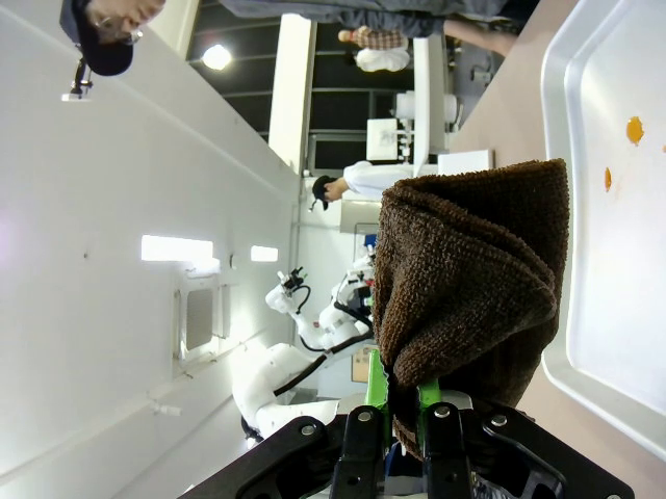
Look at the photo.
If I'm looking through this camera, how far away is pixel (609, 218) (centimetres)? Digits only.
26.8
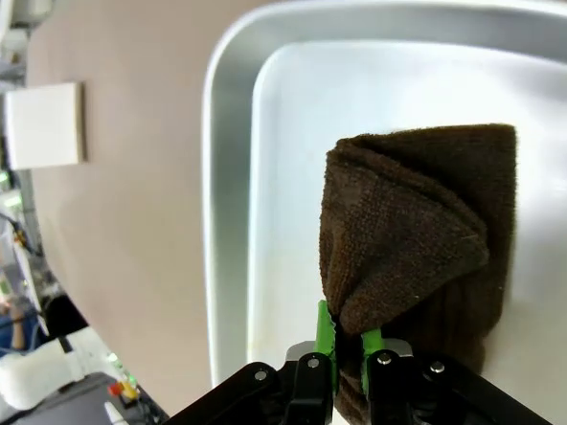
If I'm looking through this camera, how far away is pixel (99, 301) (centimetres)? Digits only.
48.6
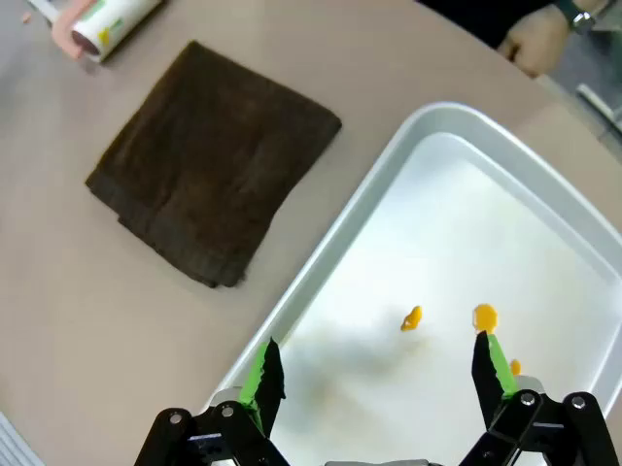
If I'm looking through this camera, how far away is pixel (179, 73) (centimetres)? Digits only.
26.2
